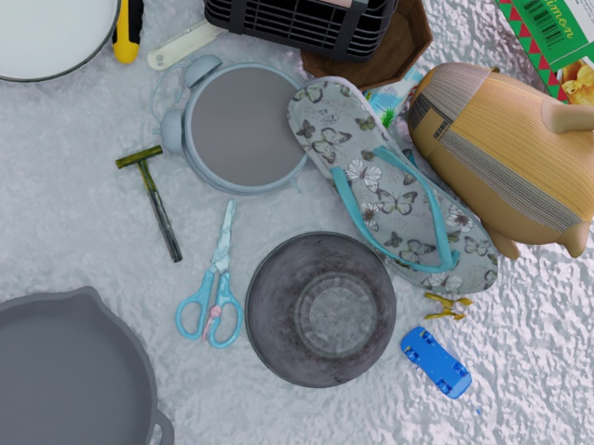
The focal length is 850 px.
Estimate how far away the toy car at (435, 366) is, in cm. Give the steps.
Opposite edges: (407, 333), (465, 391)
True size across the view ~ 8.0 cm
Apparent size = sqrt((465 - 407)**2 + (391 - 333)**2) = 82 px
Distance = focal length * true size / apparent size = 850 * 8.0 / 82 = 82.9 cm
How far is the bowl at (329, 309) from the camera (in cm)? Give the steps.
Opposite edges: (320, 231), (320, 388)
True size across the view ~ 14.2 cm
Apparent size = 388 - 231 = 157 px
Distance = focal length * true size / apparent size = 850 * 14.2 / 157 = 76.9 cm
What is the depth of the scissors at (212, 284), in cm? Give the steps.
Opposite edges: (236, 204), (176, 328)
True size across the view ~ 12.6 cm
Apparent size = sqrt((236 - 176)**2 + (328 - 204)**2) = 138 px
Distance = focal length * true size / apparent size = 850 * 12.6 / 138 = 77.6 cm
